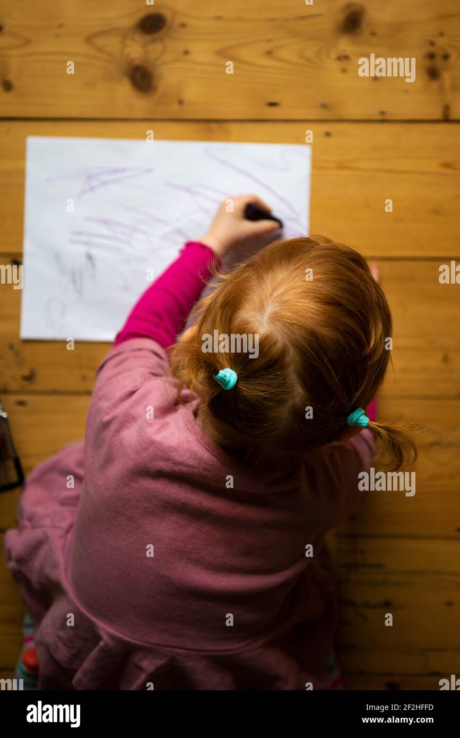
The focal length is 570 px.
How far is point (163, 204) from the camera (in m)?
0.711
